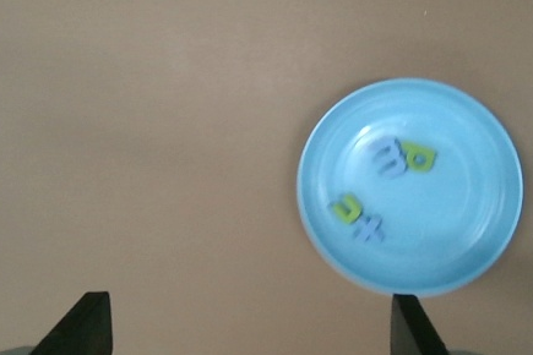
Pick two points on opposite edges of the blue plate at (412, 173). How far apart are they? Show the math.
Actual span: about 19.9 cm
Opposite edges: (298, 187), (522, 187)
Span in the image = 522 - 298 = 224 px
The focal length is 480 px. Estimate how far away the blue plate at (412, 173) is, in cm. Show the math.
Distance from the camera = focal length * actual span / span in the image = 480 * 19.9 / 224 = 42.6 cm
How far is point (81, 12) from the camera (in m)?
0.528
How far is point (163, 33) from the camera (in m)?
0.506
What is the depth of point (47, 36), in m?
0.541
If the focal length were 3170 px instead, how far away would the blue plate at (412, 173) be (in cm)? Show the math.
Distance from the camera = focal length * actual span / span in the image = 3170 * 19.9 / 224 = 281.6 cm
